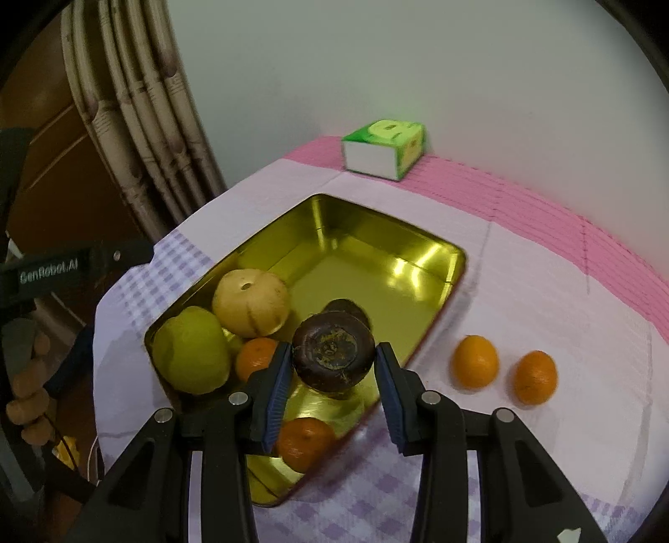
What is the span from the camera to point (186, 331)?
16.0cm

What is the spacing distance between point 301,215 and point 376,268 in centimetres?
9.8

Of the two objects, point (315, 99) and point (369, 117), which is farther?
point (315, 99)

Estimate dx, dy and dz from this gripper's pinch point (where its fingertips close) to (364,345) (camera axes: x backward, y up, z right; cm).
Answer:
(2.2, 1.0, 1.2)

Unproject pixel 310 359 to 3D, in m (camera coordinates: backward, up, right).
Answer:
(-0.104, -0.032, -0.009)

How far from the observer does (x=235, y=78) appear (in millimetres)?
534

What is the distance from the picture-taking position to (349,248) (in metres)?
0.274

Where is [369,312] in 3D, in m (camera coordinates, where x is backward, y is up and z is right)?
(-0.223, -0.026, 0.032)

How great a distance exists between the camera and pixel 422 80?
0.308 meters

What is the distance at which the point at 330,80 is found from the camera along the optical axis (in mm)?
406

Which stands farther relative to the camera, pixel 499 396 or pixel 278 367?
pixel 499 396

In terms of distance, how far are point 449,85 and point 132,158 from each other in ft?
3.454

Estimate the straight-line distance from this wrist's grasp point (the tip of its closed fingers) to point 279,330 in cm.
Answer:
10.4

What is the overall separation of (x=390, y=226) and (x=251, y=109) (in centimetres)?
65.5

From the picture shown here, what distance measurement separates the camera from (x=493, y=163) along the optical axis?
335 millimetres

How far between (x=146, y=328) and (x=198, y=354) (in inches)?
5.77

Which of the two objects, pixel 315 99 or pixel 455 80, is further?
pixel 315 99

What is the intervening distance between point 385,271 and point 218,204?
304 mm

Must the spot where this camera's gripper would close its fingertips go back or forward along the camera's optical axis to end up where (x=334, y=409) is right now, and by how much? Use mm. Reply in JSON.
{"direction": "forward", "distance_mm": 43}

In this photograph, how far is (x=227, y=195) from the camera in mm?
403

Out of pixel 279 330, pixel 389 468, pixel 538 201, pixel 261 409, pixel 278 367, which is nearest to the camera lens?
pixel 261 409

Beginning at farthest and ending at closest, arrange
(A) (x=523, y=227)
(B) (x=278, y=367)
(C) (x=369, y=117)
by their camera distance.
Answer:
(C) (x=369, y=117)
(A) (x=523, y=227)
(B) (x=278, y=367)

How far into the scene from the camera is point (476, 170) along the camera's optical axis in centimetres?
35.7

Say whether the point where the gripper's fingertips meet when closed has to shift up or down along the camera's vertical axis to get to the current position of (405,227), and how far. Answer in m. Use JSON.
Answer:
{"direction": "up", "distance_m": 0.086}

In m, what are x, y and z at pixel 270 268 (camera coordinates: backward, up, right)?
(-0.270, 0.015, -0.066)

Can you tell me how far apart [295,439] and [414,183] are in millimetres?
355

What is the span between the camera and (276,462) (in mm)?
149
